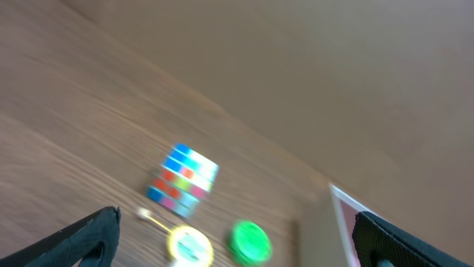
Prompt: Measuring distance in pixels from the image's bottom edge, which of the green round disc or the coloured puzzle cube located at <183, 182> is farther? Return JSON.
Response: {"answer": "the coloured puzzle cube"}

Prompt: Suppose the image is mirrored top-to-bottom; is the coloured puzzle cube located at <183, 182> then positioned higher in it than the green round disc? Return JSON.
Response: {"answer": "no"}

